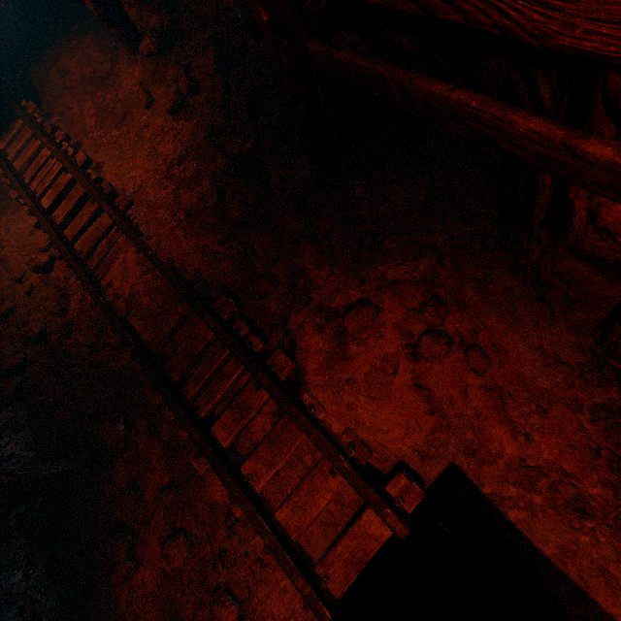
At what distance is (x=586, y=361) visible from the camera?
1.99 meters

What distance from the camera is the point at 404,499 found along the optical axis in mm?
1976

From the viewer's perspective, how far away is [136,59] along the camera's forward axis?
14.1ft

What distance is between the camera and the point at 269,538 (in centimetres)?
211

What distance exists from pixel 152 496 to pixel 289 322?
6.73 feet

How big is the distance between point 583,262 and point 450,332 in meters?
0.83

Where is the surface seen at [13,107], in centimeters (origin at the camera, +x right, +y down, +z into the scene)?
(-464, -317, 485)

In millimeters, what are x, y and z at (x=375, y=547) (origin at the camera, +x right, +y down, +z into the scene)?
(415, 1502, 1966)

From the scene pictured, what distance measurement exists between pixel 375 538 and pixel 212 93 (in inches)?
183

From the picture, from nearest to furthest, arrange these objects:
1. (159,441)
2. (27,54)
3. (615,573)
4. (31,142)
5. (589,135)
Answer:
(589,135) → (615,573) → (159,441) → (31,142) → (27,54)

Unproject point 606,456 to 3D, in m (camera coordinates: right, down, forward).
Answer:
(1.74, 0.86, 1.82)

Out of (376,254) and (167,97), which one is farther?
(167,97)

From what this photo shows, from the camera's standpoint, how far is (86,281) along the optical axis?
3.33 metres

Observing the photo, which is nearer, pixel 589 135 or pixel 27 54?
pixel 589 135

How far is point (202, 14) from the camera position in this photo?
12.5ft

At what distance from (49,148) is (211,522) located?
5.06 meters

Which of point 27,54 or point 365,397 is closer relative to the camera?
point 365,397

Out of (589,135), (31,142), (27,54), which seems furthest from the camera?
(27,54)

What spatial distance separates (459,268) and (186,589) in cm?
323

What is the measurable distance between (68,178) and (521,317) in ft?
17.4

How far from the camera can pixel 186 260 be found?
308 centimetres

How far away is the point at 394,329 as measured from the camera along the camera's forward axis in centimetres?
231

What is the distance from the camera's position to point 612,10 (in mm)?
902
